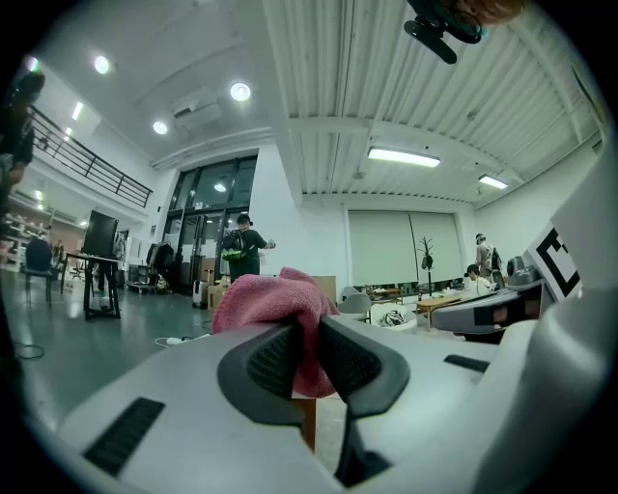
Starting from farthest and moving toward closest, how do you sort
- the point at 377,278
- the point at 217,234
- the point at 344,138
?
the point at 217,234, the point at 377,278, the point at 344,138

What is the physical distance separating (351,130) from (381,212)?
2471 mm

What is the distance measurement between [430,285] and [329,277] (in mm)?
2359

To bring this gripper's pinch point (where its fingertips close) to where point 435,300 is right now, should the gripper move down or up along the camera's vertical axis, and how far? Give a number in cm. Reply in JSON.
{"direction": "down", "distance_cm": 99.9}

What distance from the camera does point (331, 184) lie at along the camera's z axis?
3.135m

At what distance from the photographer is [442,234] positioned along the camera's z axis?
3.424 m

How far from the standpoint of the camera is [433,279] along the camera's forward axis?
125.36 inches

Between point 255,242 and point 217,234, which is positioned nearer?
point 255,242

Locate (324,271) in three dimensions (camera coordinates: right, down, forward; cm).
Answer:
(39.5, 58.7, 315.8)

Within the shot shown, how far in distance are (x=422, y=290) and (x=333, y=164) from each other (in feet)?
12.087

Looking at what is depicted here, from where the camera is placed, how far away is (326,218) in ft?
11.227

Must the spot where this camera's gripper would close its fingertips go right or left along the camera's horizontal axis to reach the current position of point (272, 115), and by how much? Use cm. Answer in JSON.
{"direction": "left", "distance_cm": 39.4}

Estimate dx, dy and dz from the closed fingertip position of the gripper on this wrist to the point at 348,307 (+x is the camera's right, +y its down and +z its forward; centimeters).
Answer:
(54.4, 78.6, 173.2)

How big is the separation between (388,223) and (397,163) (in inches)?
61.46

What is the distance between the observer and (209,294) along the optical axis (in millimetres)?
2416

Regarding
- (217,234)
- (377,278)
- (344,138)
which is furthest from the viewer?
(217,234)

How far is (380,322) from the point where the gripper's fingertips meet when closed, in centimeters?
256.6

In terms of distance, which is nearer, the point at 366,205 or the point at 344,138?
the point at 344,138

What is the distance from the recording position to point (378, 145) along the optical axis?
1937 mm

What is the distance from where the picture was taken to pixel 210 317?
199.3cm

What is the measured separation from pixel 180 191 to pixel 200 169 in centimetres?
107.8

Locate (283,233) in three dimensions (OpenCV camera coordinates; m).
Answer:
(-0.540, -0.273, 3.357)

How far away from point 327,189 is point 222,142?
3643 millimetres

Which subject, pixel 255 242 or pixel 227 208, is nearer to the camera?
pixel 255 242

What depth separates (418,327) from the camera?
2047mm

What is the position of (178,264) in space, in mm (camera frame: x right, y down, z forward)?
(-3813, 598, 3529)

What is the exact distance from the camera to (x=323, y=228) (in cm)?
337.3
